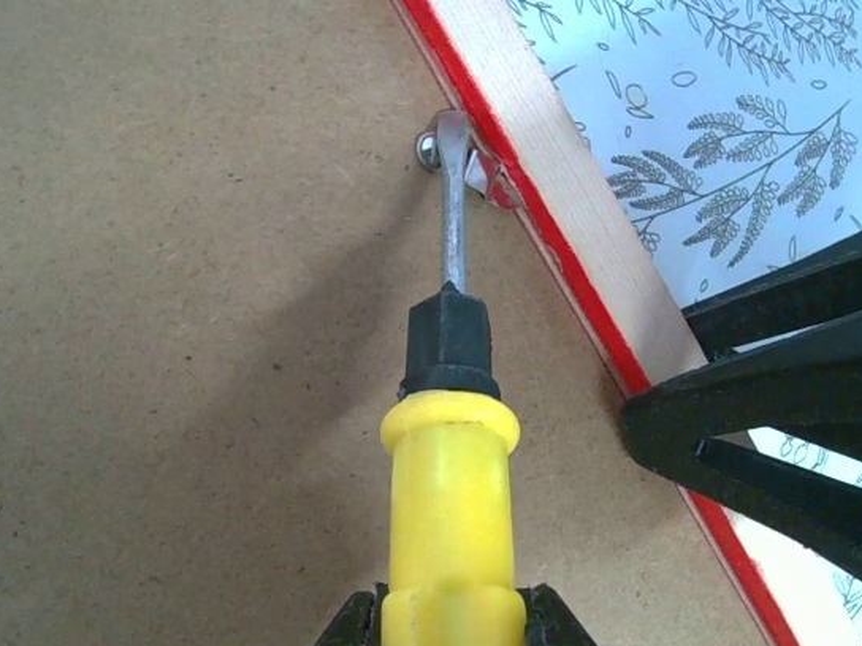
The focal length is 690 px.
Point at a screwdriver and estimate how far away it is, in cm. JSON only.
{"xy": [452, 613], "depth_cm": 7.7}
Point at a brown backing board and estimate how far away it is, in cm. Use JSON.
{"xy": [102, 212], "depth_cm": 10.9}
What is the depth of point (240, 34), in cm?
12.1
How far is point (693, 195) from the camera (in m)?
0.168
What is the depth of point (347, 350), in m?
0.122
